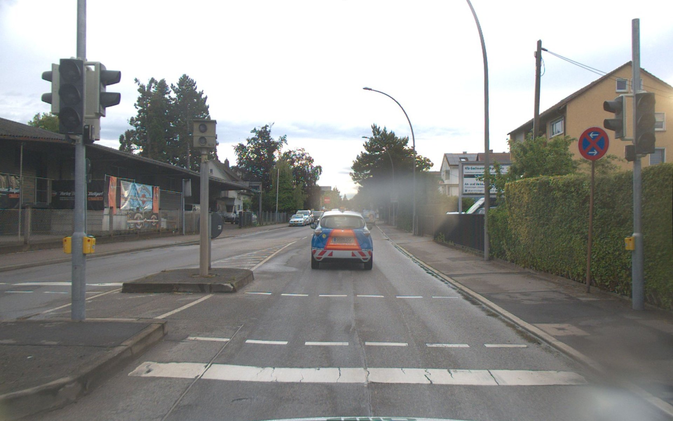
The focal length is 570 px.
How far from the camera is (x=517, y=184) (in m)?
14.6

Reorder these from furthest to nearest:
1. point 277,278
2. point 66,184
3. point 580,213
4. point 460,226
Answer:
point 66,184, point 460,226, point 277,278, point 580,213

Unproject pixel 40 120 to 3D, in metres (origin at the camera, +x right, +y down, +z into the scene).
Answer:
(-39.62, -10.80, 74.31)

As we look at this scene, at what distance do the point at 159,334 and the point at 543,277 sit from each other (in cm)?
948

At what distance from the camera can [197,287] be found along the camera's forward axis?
1047 cm

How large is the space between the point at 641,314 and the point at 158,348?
22.2ft

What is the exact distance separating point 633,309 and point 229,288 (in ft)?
22.3

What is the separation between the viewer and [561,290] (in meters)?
10.8

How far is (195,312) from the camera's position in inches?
340

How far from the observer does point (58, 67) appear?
6849mm

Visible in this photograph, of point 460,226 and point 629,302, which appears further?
point 460,226

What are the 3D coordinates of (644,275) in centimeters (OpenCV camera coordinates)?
(456, 98, 853)

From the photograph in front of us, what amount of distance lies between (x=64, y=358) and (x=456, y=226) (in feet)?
66.9

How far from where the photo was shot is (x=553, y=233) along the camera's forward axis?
12462mm

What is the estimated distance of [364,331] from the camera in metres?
7.41

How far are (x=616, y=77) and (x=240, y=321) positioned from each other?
43295 mm

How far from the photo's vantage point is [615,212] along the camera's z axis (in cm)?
981

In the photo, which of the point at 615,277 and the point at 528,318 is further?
the point at 615,277

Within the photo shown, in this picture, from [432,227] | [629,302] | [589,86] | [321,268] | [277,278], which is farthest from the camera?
[589,86]

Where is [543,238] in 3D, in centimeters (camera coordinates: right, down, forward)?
(465, 68, 1309)

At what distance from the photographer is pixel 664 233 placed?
8.45 meters

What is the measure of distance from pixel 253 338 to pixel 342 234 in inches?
313

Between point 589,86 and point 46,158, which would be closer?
point 46,158
